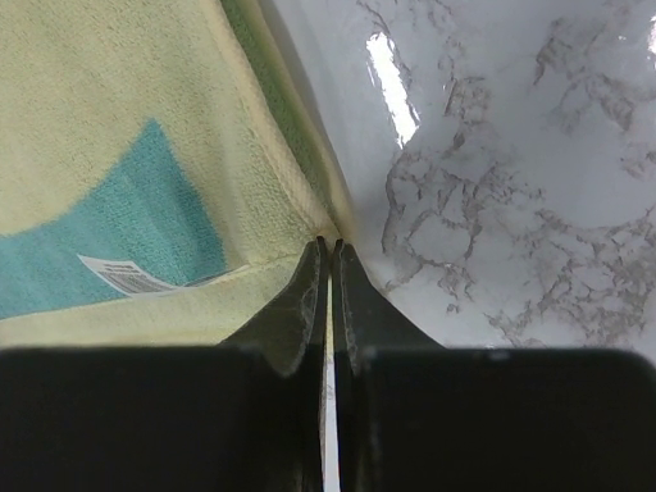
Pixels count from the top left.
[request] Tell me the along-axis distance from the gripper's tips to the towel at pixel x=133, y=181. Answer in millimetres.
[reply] approx. 33 millimeters
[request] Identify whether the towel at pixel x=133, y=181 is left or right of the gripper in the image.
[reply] left
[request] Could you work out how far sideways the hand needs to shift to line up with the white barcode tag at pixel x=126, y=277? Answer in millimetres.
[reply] 82 millimeters left
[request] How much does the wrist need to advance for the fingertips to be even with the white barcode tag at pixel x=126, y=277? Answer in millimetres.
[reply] approx. 20 millimeters
